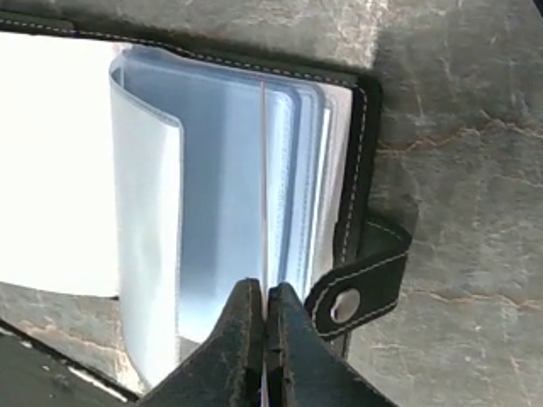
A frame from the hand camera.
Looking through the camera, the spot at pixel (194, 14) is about 19.8 centimeters away.
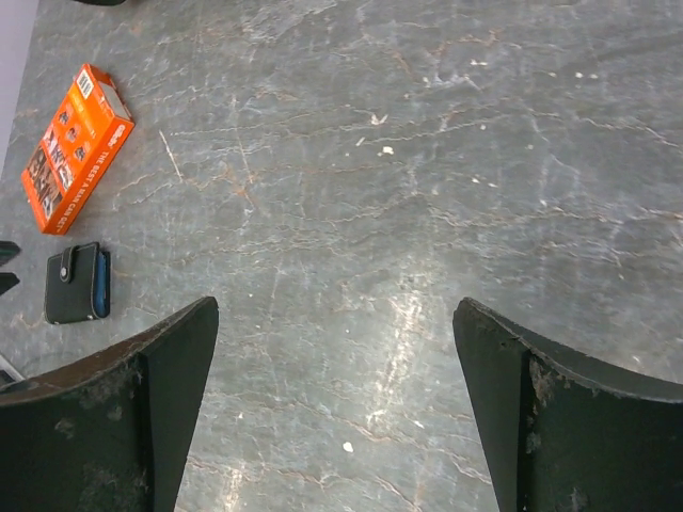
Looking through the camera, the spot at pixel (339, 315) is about 29.5 centimeters away.
